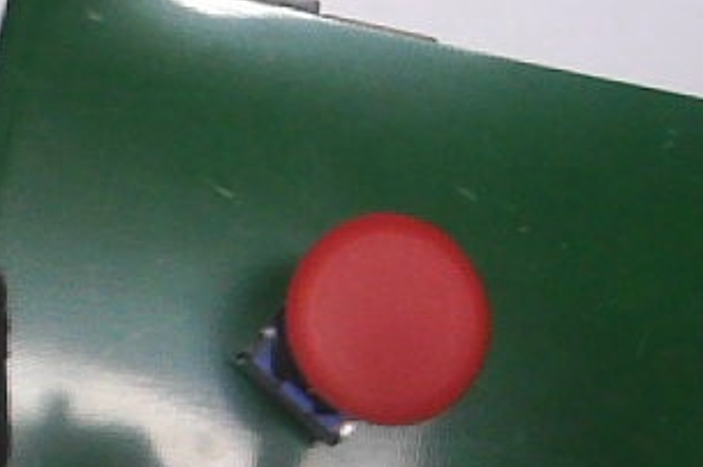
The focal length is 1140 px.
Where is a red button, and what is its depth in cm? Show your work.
Location: (387, 301)
Edge pixels: (336, 230), (441, 413)
Apparent size = √((441 - 336)² + (413 - 230)²) = 211 px
True size ≈ 3.8 cm
Distance = focal length · true size / apparent size = 1140 · 3.8 / 211 = 20.5 cm
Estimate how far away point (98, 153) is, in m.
0.279
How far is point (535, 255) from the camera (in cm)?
29.5
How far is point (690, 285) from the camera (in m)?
0.301
